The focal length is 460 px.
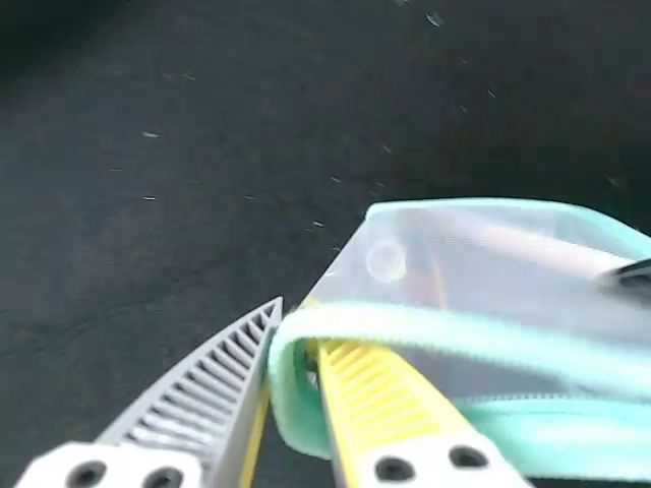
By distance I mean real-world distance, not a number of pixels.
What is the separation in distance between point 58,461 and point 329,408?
47mm

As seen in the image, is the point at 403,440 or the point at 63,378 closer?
the point at 403,440

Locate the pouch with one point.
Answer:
(488, 306)

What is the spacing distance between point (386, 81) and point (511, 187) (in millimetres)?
119

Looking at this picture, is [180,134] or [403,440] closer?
[403,440]

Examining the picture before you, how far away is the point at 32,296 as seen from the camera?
0.332 metres

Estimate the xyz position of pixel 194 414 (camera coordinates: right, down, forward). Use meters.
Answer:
(-0.023, 0.033, 0.088)

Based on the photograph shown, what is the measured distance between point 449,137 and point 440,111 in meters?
0.022

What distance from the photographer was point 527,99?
0.328 metres

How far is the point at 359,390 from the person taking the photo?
0.310ft

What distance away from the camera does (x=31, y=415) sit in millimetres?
310

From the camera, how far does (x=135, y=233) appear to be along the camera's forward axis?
0.336m

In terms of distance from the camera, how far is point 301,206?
0.326 m

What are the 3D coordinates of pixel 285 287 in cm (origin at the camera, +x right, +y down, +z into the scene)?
(-2.0, 3.3, 31.1)

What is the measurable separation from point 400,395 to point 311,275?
22.1 cm

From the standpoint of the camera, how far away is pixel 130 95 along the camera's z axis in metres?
0.370

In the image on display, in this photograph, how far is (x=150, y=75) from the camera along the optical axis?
37.3 cm
